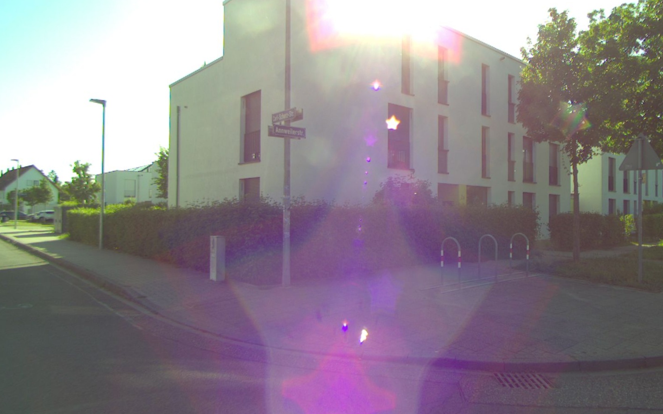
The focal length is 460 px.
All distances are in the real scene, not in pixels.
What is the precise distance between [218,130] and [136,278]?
9.19 meters

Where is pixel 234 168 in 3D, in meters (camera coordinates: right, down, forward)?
(-3.45, -1.34, 16.83)

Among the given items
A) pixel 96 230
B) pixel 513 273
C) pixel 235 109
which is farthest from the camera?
pixel 96 230

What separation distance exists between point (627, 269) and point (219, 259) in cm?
904

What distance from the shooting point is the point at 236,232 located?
9.98 meters

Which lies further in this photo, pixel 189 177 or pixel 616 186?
pixel 616 186

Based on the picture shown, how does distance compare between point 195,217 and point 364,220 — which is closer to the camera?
point 364,220

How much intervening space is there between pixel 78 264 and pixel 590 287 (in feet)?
39.5

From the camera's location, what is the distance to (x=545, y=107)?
38.1ft

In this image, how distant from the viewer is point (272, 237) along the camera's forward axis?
935 centimetres

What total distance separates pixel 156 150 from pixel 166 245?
72.3 ft

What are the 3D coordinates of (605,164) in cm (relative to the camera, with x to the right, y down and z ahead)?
(1854, -279, 3007)

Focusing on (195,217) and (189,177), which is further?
(189,177)

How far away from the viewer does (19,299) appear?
8059 millimetres

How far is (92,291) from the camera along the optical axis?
29.8ft

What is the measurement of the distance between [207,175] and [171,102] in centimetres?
520

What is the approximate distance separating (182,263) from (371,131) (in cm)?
771

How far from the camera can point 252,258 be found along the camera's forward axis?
9.16 metres

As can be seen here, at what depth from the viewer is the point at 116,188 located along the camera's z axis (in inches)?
2543

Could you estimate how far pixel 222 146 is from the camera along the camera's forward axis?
1770 centimetres

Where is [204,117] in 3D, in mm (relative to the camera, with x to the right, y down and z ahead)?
(-5106, -3468, 18948)

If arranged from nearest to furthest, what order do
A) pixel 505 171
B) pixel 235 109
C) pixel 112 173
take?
pixel 235 109 → pixel 505 171 → pixel 112 173

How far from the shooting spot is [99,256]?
47.1 ft
